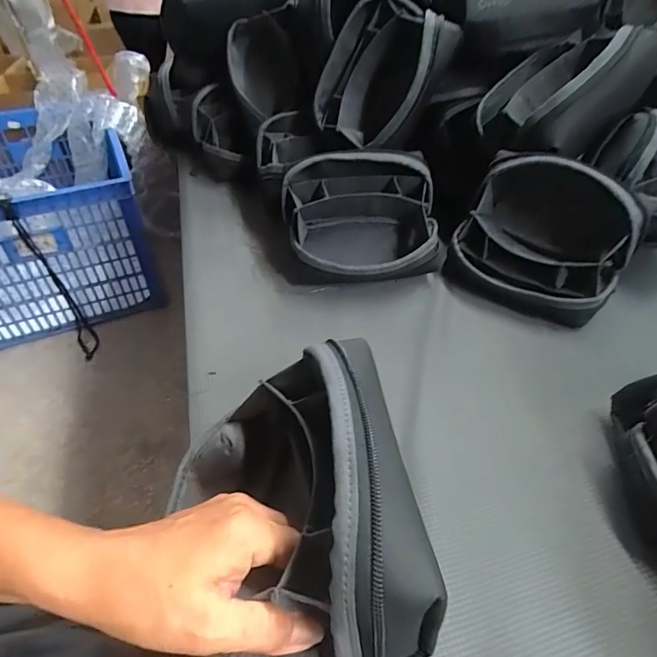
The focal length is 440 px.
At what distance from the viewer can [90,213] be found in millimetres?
1513

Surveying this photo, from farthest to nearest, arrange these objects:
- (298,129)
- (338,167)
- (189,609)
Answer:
1. (298,129)
2. (338,167)
3. (189,609)

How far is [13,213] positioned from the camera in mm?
1417

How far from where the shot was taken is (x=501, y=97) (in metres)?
0.530

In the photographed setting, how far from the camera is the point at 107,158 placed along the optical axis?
81.16 inches

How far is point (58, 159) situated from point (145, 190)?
2.185 feet

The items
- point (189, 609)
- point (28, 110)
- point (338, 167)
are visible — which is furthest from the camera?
point (28, 110)

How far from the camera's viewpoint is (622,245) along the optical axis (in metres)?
0.413

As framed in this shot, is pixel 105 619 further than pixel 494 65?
No

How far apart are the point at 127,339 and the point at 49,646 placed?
1444 mm

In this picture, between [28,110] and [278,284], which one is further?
[28,110]

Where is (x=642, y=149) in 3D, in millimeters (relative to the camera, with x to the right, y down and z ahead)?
(318, -181, 441)

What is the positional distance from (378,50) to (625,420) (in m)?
0.460

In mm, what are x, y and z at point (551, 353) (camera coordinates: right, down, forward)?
(221, 25, 431)

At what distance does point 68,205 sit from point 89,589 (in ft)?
5.214

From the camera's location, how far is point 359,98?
0.542 meters

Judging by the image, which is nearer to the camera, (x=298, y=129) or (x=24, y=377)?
(x=298, y=129)

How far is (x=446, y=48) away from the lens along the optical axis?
1.477 ft

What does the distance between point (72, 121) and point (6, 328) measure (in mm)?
1173

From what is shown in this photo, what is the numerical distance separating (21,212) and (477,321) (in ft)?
5.191

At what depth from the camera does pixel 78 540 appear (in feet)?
0.657

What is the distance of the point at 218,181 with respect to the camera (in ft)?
2.252

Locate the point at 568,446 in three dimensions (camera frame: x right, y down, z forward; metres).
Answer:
(0.200, 0.098, 0.363)
